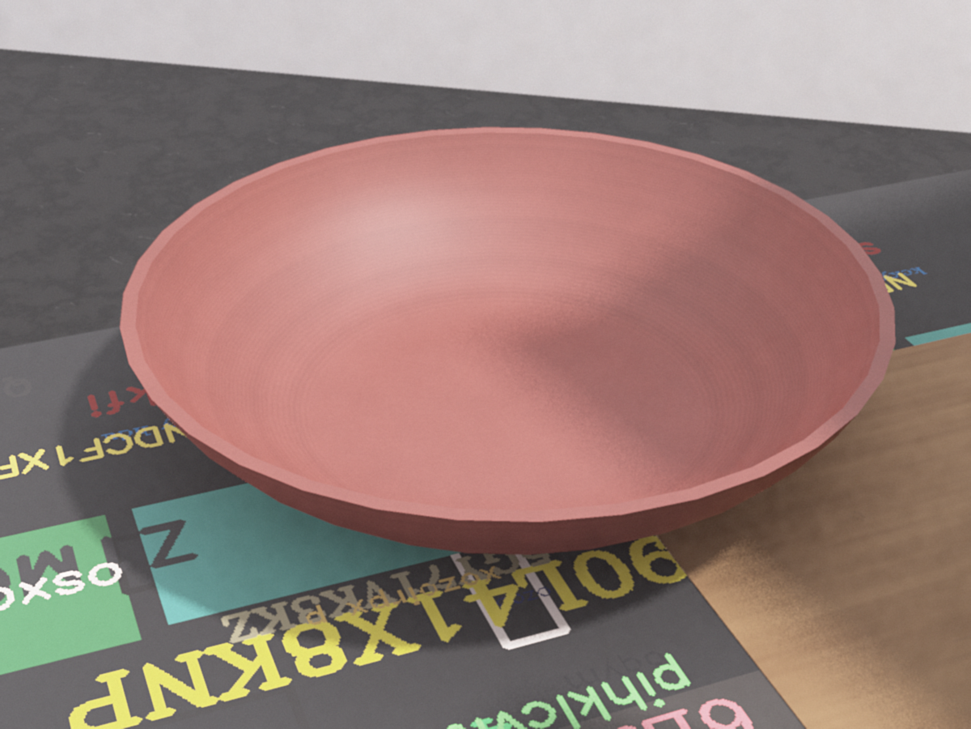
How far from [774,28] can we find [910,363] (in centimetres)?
226.6

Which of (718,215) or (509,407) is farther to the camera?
(718,215)

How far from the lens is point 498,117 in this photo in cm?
259.4

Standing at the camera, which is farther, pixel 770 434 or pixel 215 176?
pixel 215 176

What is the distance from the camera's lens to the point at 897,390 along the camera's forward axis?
0.351 meters

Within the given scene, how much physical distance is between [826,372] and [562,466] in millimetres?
58

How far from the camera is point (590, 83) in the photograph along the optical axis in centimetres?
264.4

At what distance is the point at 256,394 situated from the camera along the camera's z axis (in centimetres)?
33.1

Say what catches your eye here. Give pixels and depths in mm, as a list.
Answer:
- bowl [507,336]: 362 mm

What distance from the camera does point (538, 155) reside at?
387mm

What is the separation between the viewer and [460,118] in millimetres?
2590

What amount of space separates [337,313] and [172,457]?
0.057 meters

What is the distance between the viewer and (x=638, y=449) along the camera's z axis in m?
0.325

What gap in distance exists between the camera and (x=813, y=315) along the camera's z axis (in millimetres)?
338

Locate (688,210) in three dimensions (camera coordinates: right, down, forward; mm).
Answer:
(49, -37, 374)

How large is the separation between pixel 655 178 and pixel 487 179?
0.138 feet

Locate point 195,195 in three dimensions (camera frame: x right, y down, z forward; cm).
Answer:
(-44.1, -25.6, 234.4)
